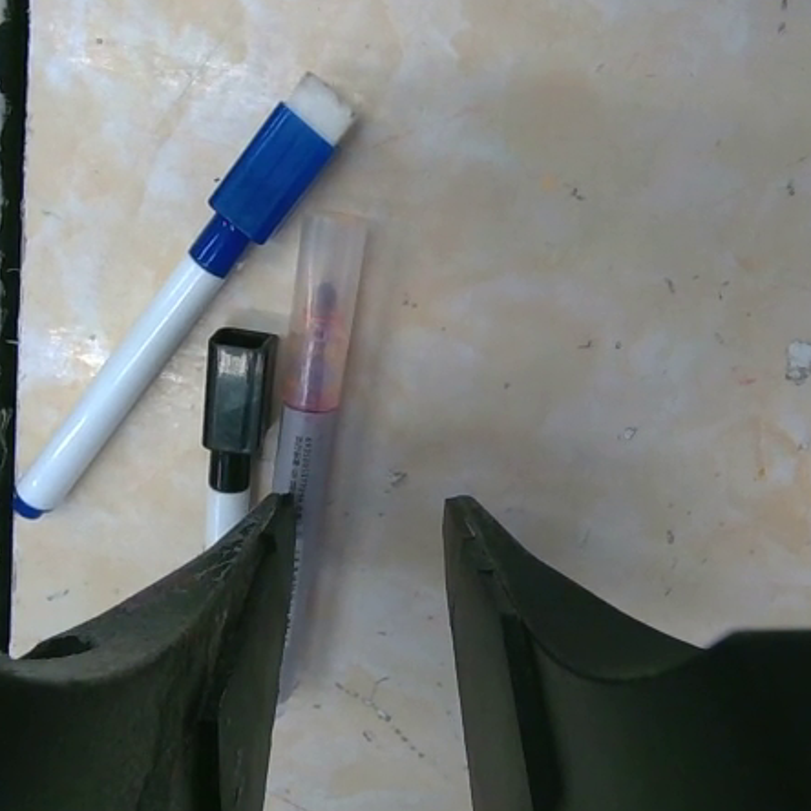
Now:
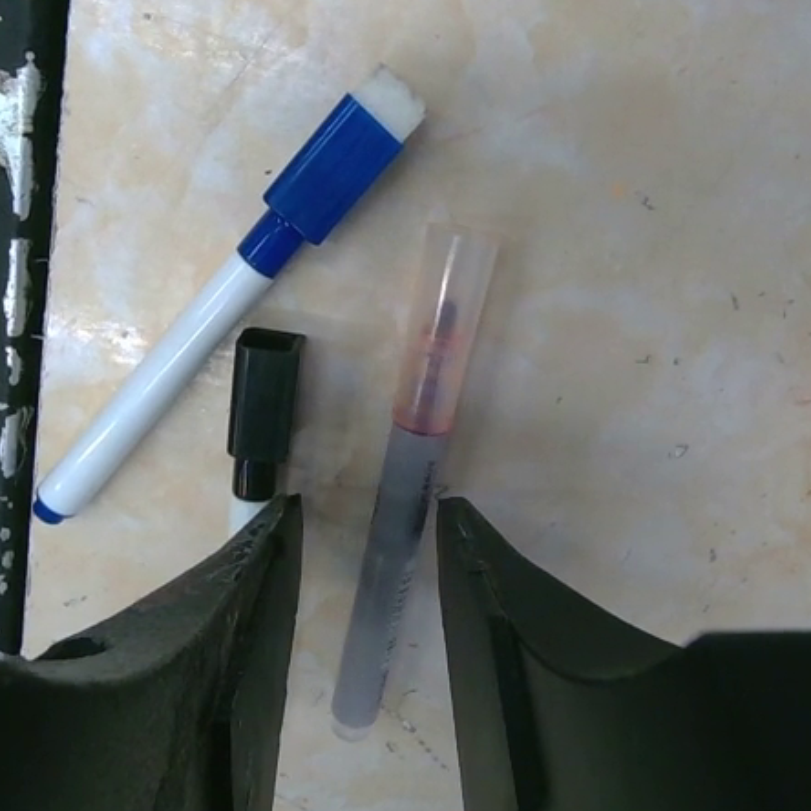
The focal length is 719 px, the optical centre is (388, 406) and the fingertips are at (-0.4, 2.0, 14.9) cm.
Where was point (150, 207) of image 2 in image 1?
[110, 216]
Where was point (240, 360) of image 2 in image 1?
[212, 359]
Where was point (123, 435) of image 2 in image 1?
[92, 432]
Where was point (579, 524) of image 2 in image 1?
[535, 509]
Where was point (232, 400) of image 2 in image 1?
[206, 398]
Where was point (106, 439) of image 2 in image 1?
[77, 436]
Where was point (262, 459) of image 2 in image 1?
[235, 454]
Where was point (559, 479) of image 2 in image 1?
[512, 464]
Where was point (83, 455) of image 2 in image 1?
[56, 452]
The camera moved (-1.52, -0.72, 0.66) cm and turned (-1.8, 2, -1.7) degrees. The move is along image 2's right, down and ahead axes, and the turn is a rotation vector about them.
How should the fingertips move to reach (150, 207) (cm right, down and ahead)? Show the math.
In image 1: (110, 216)
Lens distortion: small
Without the rotation = (110, 216) rotated by (1.8, -2, 1.7) degrees = (84, 180)
Parallax in x = 84 - 150 = -66 px
Pixels from centre = 84 - 388 = -304 px
Depth = (focal length · move right - pixels from centre · move ahead) / parallax = (719 · (-1.52) - (-304) · 0.66) / (-66) = (-1092.88 - (-200.64)) / (-66) = -892.24 / (-66) = 13.5 cm
Right of the camera = (x - centre x) · depth / focal length = (150 - 388) · 13.5 / 719 = -4.5 cm
Down from the camera = (y - centre y) · depth / focal length = (207 - 406) · 13.5 / 719 = -3.7 cm
From the fingertips = (right, down, depth) - fingertips = (-4.5, -3.7, 13.5) - (-0.4, 2.0, 14.9) = (-4.1, -5.7, -1.4) cm
If I closed now, would that point be between the fingertips? no
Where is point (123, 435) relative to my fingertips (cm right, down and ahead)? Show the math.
In image 1: (92, 432)
Lens distortion: small
Without the rotation = (92, 432) rotated by (1.8, -2, 1.7) degrees = (62, 400)
Parallax in x = 62 - 123 = -61 px
Pixels from centre = 62 - 388 = -326 px
Depth = (focal length · move right - pixels from centre · move ahead) / parallax = (719 · (-1.52) - (-326) · 0.66) / (-61) = (-1092.88 - (-215.16)) / (-61) = -877.72 / (-61) = 14.4 cm
Right of the camera = (x - centre x) · depth / focal length = (123 - 388) · 14.4 / 719 = -5.3 cm
Down from the camera = (y - centre y) · depth / focal length = (435 - 406) · 14.4 / 719 = 0.6 cm
From the fingertips = (right, down, depth) - fingertips = (-5.3, 0.6, 14.4) - (-0.4, 2.0, 14.9) = (-4.9, -1.4, -0.5) cm
If I closed now, would that point be between the fingertips? maybe
